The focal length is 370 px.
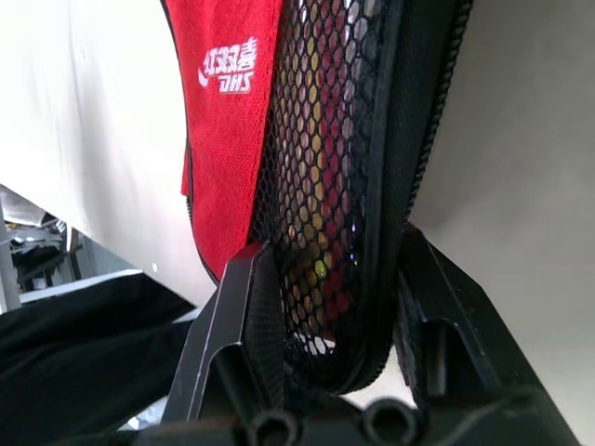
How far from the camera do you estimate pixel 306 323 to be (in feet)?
0.27

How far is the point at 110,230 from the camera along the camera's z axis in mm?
254

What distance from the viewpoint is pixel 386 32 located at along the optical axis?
0.06 metres

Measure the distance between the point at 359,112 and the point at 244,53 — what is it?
2.29 inches

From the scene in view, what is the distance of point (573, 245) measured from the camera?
0.260 feet

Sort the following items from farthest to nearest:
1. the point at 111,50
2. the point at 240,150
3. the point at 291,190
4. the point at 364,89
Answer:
the point at 111,50, the point at 240,150, the point at 291,190, the point at 364,89

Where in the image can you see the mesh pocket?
(325, 187)

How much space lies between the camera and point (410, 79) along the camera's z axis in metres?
0.06

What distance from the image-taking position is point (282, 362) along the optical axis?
76mm

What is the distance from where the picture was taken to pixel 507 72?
7.9 centimetres

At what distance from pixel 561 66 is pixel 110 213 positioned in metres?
0.25

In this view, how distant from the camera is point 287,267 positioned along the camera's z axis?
86 millimetres

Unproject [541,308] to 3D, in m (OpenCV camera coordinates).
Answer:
(0.058, 0.020, 0.084)

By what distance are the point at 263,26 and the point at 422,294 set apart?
78mm

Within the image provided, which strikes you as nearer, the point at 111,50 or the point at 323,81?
the point at 323,81

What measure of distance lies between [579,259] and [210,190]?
0.370 ft

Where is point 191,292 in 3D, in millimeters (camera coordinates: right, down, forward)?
(-53, 36, 192)

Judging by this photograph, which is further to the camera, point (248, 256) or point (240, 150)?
point (240, 150)
